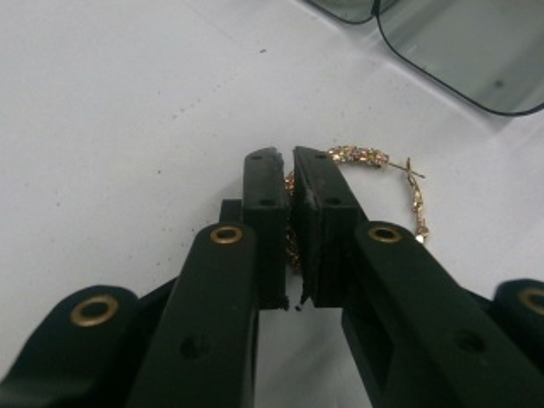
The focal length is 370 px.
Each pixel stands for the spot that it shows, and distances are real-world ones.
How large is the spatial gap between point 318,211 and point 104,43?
12.1 cm

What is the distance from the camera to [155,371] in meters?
0.047

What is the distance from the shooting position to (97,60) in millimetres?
141

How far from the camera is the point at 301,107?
0.411 ft

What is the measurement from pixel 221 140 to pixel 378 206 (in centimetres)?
5.4

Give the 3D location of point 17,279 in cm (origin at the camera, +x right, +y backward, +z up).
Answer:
(-7.5, -10.6, -2.2)

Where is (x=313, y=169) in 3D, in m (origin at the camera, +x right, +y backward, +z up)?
(0.010, -0.093, 0.009)

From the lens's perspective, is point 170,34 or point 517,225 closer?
point 517,225

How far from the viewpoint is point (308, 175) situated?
0.297ft

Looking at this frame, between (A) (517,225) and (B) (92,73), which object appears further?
(B) (92,73)

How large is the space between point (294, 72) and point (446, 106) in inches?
2.08

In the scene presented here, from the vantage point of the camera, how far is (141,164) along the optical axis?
12.0 centimetres

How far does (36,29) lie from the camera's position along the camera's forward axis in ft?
0.493

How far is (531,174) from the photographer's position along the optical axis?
0.111 meters

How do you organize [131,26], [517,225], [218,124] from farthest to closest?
1. [131,26]
2. [218,124]
3. [517,225]

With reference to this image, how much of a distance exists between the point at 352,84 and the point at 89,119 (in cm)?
9.4

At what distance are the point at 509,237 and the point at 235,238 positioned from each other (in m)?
0.080

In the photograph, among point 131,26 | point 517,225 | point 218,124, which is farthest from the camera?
point 131,26

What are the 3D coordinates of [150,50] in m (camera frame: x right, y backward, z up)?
(-0.047, -0.141, 0.060)

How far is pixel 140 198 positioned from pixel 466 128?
107 mm

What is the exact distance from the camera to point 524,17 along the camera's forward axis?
135 mm

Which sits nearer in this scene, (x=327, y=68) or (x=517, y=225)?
(x=517, y=225)

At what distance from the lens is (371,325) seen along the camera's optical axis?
0.234 ft
